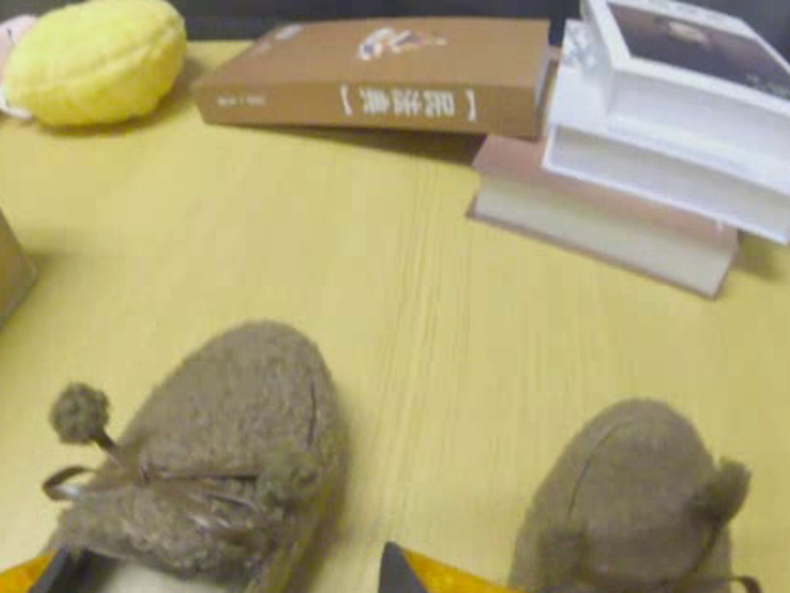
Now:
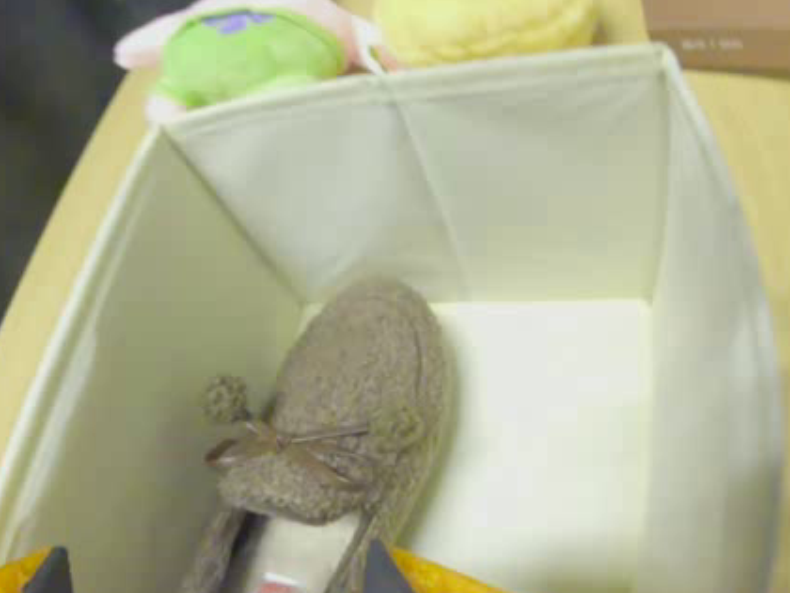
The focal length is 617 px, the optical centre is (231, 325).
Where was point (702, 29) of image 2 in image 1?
[231, 85]
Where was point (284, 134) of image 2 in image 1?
out of view
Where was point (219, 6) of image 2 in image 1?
out of view
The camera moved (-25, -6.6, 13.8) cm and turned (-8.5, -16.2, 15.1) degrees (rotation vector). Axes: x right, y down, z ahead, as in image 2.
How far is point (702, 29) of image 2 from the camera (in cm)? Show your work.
Same point in image 1: (231, 85)
Lens distortion: too large to triangulate
Depth ≈ 26.4 cm
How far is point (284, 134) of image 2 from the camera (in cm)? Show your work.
Same point in image 1: out of view, so can't triangulate
Depth ≈ 21.5 cm
